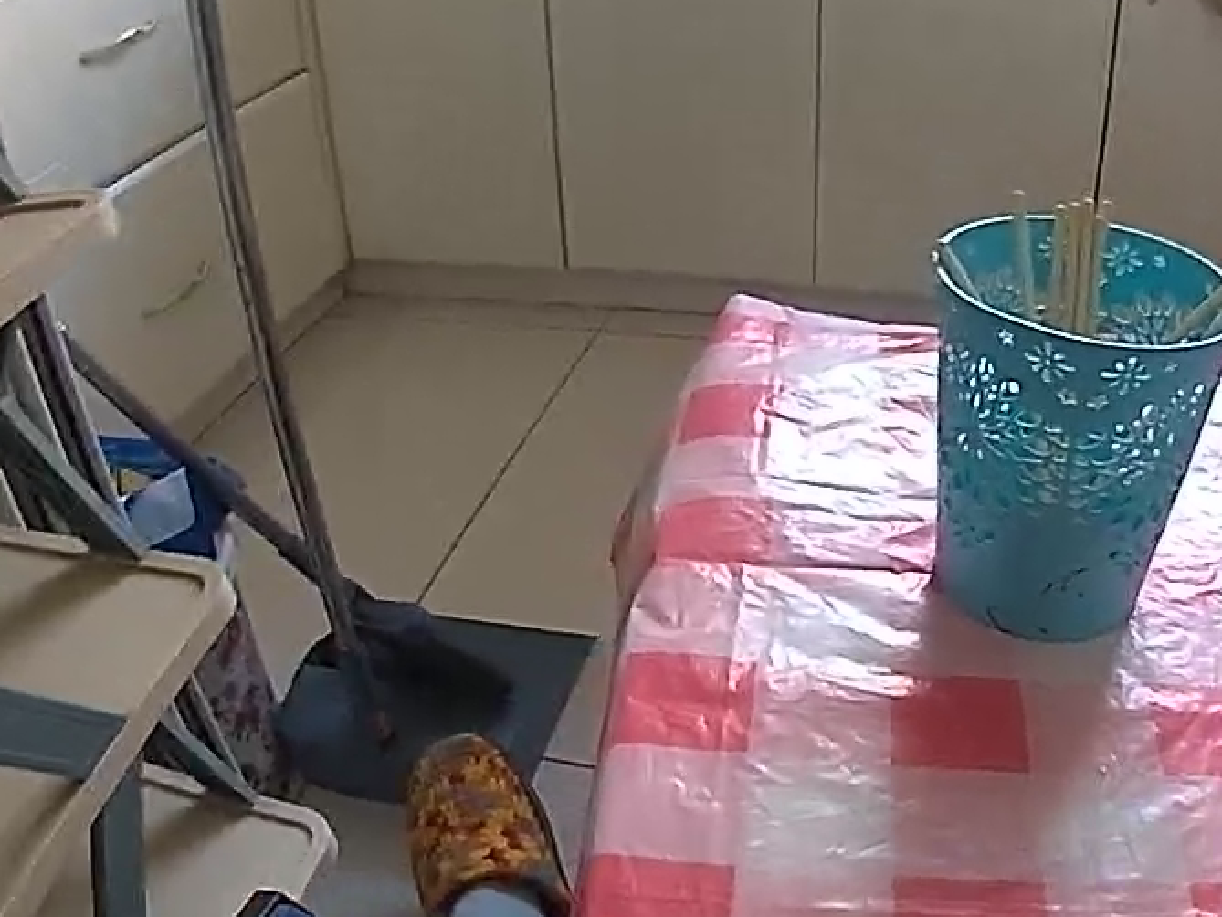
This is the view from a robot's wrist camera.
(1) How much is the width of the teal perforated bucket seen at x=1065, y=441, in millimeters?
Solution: 116 millimeters
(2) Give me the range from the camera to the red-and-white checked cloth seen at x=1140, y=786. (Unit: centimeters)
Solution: 44.2 centimeters
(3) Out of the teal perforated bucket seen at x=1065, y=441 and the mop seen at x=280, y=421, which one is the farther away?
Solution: the mop
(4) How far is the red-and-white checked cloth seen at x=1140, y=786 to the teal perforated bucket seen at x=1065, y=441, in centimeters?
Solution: 14.5 centimeters
